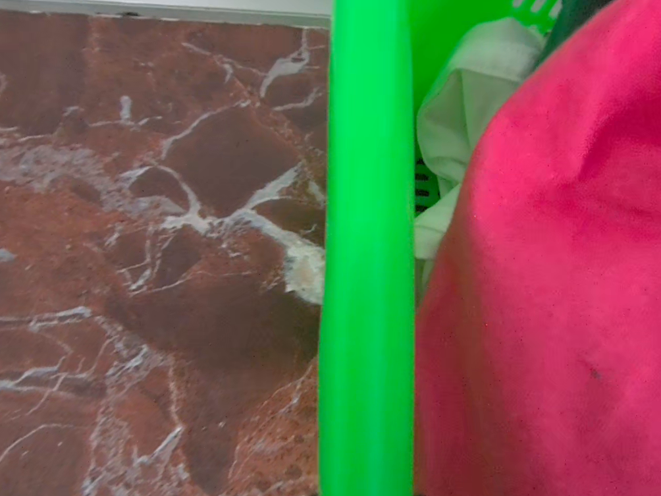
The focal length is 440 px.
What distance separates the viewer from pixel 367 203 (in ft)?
0.231

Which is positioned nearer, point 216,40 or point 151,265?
point 151,265

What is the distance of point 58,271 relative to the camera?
6.37 inches

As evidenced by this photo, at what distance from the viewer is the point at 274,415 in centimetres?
16.3

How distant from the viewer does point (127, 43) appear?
0.182 m

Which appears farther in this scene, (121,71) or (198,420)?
(121,71)

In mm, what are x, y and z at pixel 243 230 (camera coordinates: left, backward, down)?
(33, -175, -6)

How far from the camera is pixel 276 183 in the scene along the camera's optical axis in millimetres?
181

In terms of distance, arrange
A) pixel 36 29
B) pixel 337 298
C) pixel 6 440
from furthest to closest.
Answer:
pixel 36 29 > pixel 6 440 > pixel 337 298

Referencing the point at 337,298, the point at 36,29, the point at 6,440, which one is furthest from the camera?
the point at 36,29

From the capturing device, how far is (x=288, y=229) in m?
0.178

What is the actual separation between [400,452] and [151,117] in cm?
15.7

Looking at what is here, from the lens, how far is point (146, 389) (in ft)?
0.519

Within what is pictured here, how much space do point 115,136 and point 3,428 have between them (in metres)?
0.100

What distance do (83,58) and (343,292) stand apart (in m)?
0.163

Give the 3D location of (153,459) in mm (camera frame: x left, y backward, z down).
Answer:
(60, -154, 68)

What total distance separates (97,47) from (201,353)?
0.117 meters

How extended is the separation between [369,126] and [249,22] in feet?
0.471

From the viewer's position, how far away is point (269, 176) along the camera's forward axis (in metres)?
0.181

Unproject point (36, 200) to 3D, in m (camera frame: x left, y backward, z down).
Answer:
(0.103, -0.165, -0.015)

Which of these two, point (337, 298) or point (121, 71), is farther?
point (121, 71)

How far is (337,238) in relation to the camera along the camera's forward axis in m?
0.070
